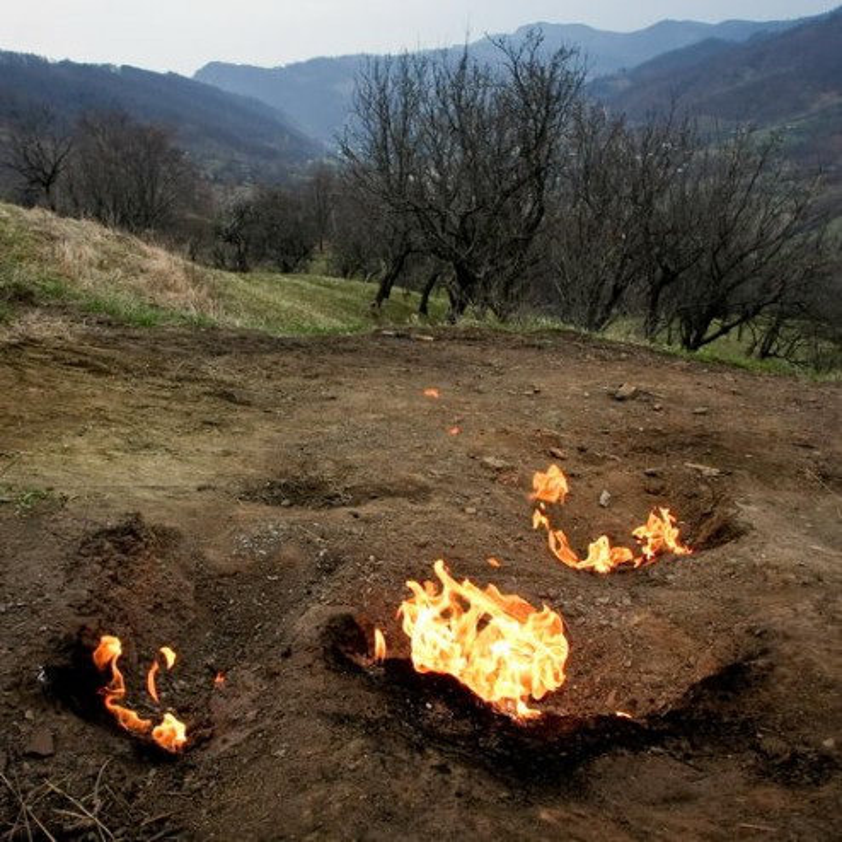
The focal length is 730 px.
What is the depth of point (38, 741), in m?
3.425
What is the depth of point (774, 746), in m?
3.797
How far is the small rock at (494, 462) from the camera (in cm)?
708.6
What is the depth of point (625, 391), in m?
9.148
